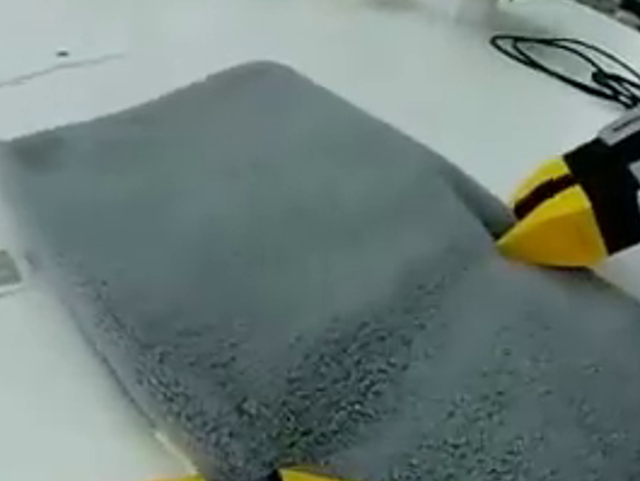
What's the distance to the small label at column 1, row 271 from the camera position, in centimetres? About 16.5 cm.
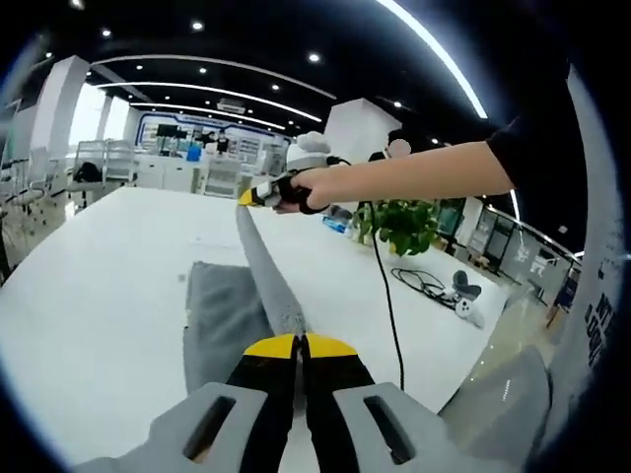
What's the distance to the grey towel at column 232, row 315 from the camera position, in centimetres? About 31.6 cm.
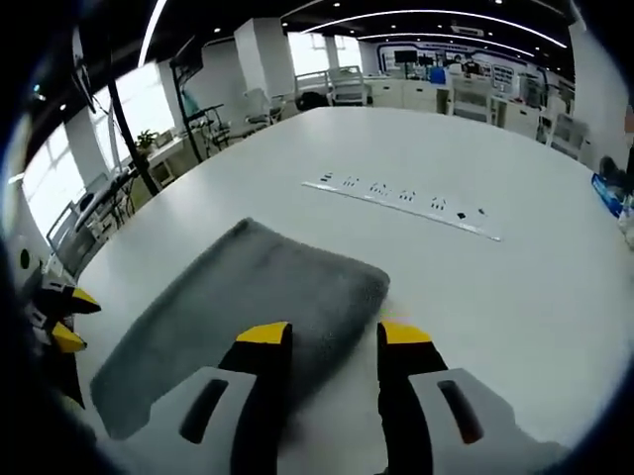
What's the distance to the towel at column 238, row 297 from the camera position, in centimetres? About 15.5 cm.
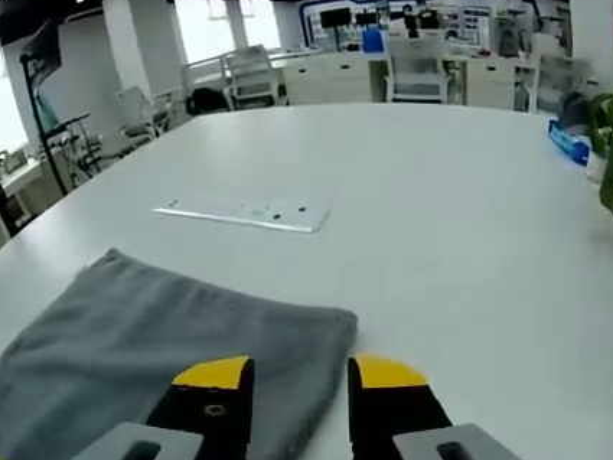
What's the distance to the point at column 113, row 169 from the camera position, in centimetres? About 73.6 cm.
